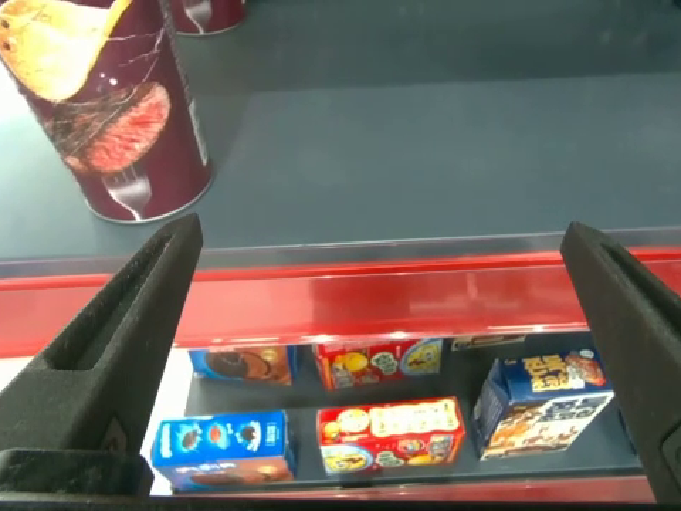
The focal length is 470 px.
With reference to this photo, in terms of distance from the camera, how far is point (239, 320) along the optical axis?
0.217 metres

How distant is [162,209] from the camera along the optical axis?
0.227 m

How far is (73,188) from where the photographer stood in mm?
249

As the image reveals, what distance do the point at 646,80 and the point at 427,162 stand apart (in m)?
0.168

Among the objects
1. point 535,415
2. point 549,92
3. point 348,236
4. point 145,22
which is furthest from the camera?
point 535,415

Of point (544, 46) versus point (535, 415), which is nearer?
point (544, 46)

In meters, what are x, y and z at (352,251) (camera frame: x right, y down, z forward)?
(0.006, -0.002, 0.211)

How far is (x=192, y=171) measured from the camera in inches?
8.99

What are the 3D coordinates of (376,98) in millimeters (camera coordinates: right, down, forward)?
(23, -97, 289)

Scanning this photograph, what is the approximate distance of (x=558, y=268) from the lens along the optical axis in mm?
207

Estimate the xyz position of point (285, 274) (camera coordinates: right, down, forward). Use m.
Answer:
(-0.024, 0.009, 0.209)

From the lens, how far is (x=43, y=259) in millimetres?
216

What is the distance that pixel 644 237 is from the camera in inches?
8.22

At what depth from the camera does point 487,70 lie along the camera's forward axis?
0.307m

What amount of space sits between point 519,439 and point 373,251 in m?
0.390

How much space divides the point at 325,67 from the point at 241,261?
6.66 inches

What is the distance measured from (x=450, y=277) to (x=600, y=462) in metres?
0.461

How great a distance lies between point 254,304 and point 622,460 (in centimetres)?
52.3

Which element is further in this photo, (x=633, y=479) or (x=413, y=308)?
(x=633, y=479)

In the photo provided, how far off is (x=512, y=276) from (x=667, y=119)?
0.154m

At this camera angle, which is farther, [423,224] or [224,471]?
[224,471]

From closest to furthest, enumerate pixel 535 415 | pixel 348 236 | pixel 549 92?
pixel 348 236 → pixel 549 92 → pixel 535 415

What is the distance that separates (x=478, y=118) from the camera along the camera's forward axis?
27.2 cm
